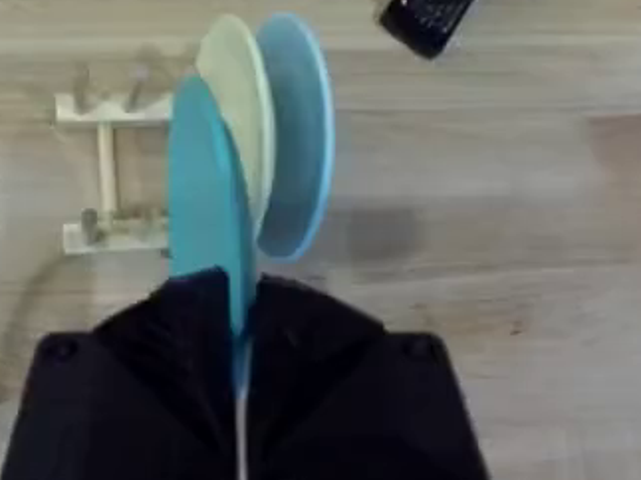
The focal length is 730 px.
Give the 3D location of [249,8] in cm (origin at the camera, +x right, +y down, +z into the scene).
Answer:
(-4.1, -13.2, 41.1)

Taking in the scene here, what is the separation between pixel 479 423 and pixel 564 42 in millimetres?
238

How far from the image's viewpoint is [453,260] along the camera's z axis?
0.426 metres

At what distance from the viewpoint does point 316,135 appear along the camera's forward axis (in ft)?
0.963

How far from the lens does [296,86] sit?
1.008 feet

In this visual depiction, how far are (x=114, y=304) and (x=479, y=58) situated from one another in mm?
260

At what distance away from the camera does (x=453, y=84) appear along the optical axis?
0.441 metres

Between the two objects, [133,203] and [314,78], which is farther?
[133,203]

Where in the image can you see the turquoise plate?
(205, 209)

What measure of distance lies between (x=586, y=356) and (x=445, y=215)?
0.381 feet

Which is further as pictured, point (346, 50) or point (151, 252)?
point (346, 50)

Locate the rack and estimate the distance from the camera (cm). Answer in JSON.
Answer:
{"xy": [108, 169], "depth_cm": 36.8}

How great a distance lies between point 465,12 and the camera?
0.451 m

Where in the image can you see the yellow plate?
(229, 90)

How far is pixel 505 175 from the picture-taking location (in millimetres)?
443

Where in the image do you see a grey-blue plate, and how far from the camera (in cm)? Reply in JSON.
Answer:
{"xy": [300, 110], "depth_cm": 30.4}

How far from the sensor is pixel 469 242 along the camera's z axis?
16.93 inches

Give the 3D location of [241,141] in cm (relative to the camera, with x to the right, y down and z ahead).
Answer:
(-3.4, -4.2, 30.6)

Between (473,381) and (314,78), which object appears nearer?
(314,78)

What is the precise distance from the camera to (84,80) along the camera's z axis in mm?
373

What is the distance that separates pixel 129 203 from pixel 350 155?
5.00 inches
